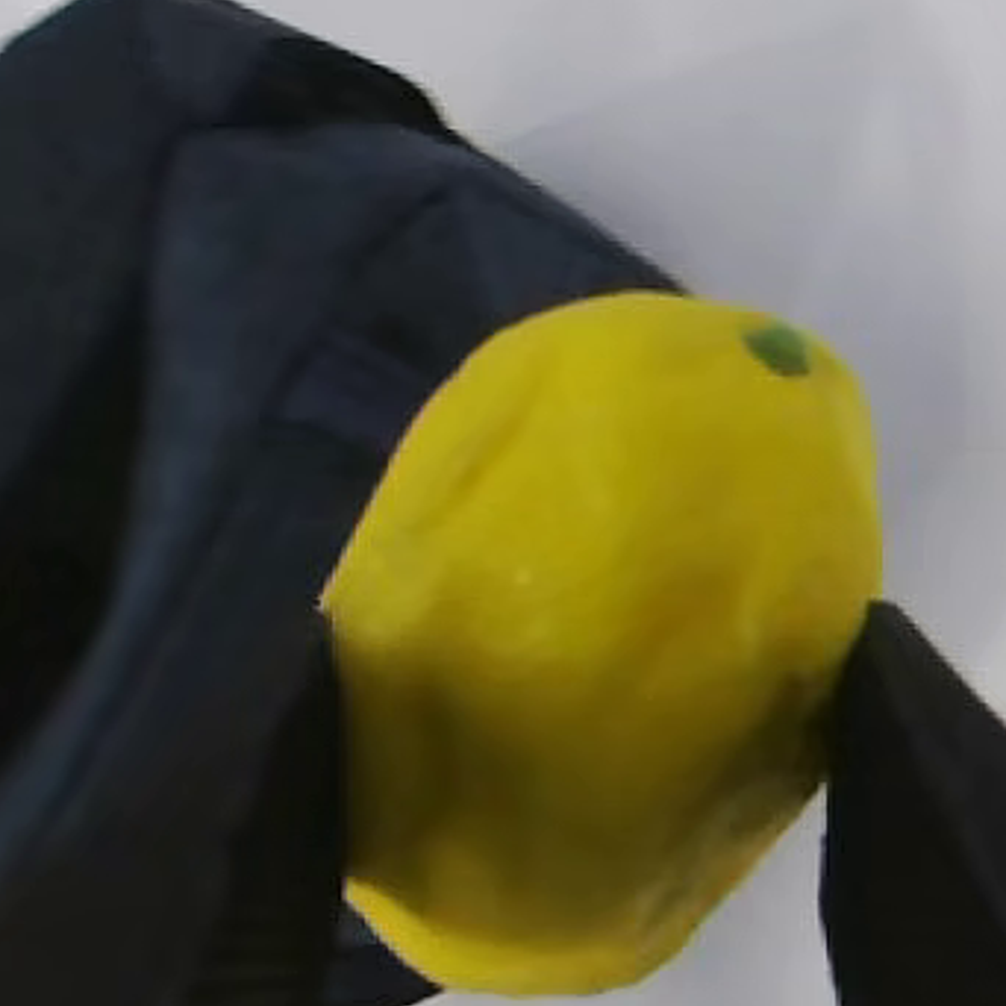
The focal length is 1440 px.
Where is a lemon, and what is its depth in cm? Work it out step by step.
Location: (616, 633)
Edges: (474, 991), (694, 299)
Apparent span = sqrt((694 - 474)^2 + (991 - 299)^2) = 726 px
Real span: about 6.0 cm
Depth = focal length * real span / apparent span = 1440 * 6.0 / 726 = 11.9 cm
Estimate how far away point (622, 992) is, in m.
0.41
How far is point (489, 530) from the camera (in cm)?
11.3
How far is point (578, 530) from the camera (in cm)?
11.1
